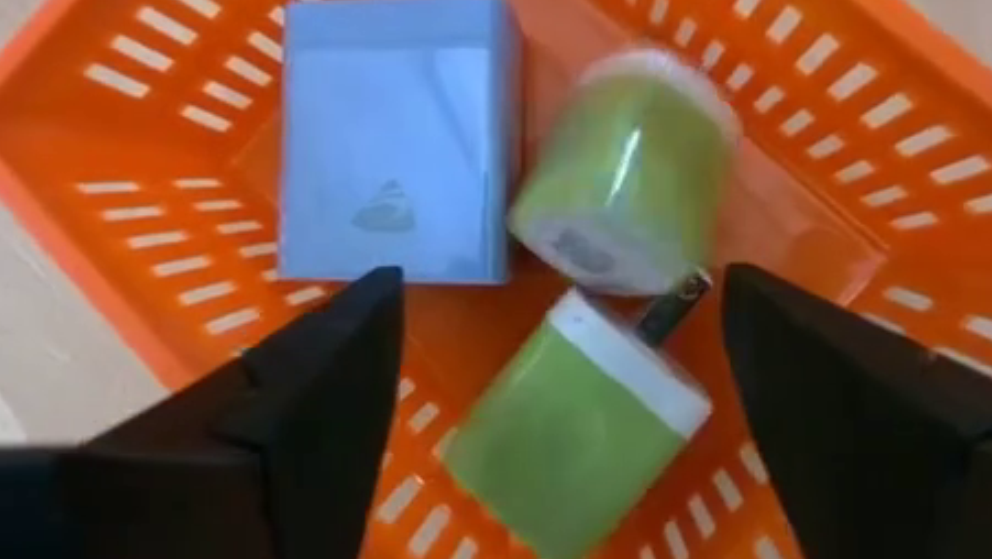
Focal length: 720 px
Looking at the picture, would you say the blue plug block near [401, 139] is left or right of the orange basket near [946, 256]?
left

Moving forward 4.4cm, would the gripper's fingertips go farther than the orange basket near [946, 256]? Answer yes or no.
Yes.

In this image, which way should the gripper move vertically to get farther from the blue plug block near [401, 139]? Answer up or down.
down

